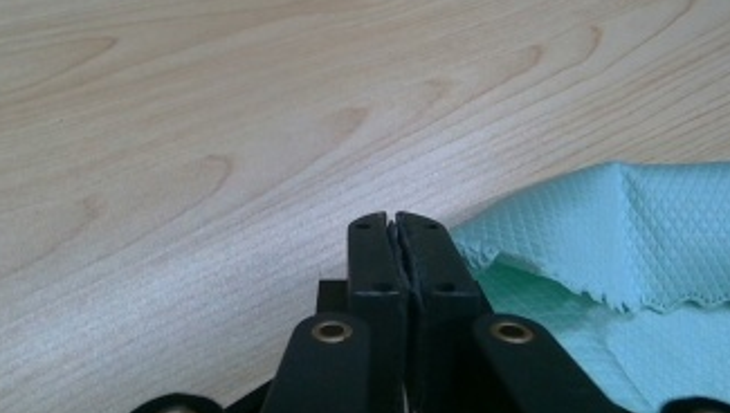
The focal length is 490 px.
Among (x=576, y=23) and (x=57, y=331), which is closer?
(x=57, y=331)

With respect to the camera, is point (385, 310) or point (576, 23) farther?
point (576, 23)

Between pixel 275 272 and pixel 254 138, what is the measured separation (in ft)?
0.16

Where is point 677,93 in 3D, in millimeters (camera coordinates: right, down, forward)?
(128, -46, 206)

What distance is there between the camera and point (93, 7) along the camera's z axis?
0.583 feet

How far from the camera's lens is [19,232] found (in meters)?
0.14

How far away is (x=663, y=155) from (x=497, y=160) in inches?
2.66

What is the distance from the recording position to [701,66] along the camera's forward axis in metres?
0.22

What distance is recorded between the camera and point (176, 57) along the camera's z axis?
17.3 cm

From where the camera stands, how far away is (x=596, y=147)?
0.18 m

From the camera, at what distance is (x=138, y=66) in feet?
0.55

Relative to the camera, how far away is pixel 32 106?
15.4cm

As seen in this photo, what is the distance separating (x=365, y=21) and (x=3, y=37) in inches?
5.11

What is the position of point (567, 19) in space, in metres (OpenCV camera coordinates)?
(0.087, -0.081, 0.217)

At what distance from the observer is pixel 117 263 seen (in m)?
0.14

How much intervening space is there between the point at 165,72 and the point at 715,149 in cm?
20.9

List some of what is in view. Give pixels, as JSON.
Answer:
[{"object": "cloth", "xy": [654, 261]}]

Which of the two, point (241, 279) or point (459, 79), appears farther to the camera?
point (459, 79)
